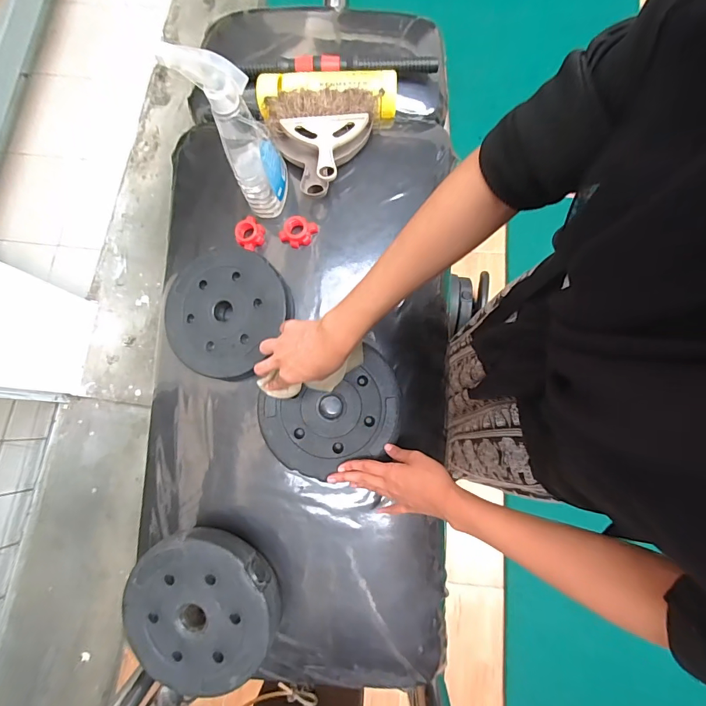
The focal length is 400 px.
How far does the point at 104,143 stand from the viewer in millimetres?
1718

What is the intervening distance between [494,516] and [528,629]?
41.79 inches

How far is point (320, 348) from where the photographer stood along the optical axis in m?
0.420

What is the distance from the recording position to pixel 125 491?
115.3 centimetres

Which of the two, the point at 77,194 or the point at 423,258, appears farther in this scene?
the point at 77,194

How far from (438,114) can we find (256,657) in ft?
2.754

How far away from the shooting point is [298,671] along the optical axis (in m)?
0.555

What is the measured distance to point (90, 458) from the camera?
1171 millimetres

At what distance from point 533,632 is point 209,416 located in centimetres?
116.8

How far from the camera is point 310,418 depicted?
534mm

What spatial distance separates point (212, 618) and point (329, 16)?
38.83 inches

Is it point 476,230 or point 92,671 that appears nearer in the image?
point 476,230

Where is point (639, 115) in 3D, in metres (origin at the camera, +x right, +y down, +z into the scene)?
(0.135, -0.112, 0.190)

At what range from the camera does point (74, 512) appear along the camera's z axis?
1.140m

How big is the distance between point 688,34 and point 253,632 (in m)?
0.605

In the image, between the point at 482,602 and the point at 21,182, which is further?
the point at 21,182

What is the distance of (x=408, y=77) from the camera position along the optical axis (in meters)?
0.677

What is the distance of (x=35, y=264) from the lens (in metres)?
1.500

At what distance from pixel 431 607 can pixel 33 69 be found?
2.387 metres

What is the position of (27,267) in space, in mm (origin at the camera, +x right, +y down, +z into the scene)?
(-1201, -317, 1494)

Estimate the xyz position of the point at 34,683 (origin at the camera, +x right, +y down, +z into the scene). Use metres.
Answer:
(-0.824, 0.854, 1.046)

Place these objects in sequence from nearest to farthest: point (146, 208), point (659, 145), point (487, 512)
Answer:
point (659, 145) → point (487, 512) → point (146, 208)

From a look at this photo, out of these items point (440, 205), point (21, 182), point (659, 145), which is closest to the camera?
point (659, 145)
